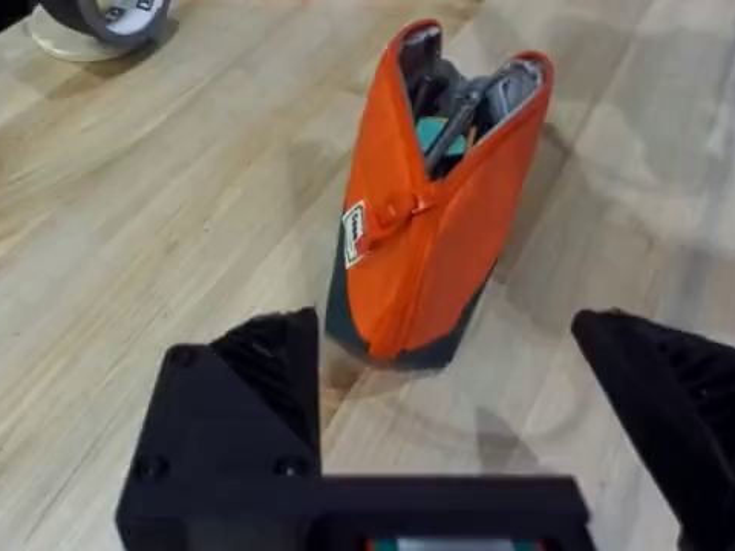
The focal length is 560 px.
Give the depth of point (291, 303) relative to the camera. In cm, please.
33.8
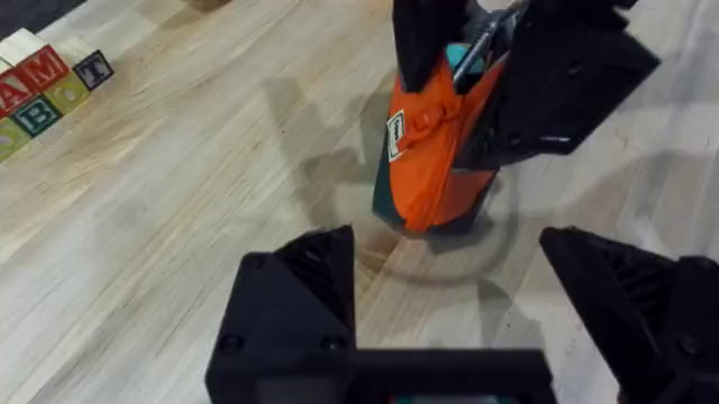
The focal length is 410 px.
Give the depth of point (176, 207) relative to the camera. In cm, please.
31.9
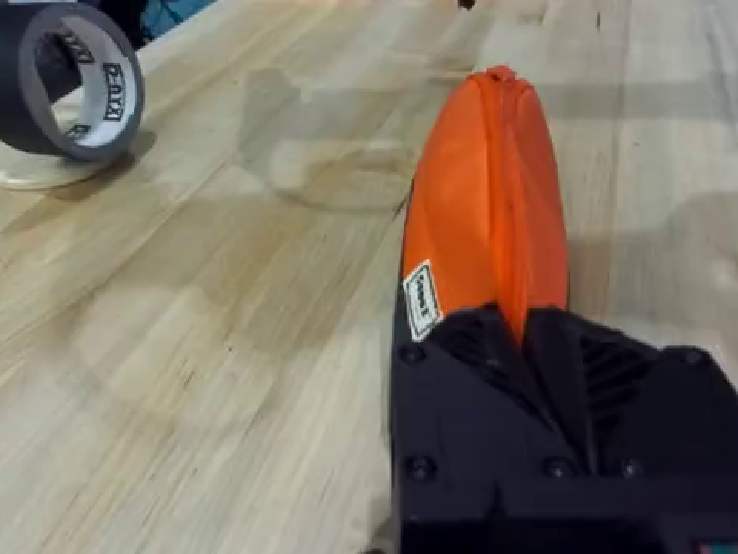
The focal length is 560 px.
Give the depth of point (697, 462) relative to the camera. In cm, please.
10.5
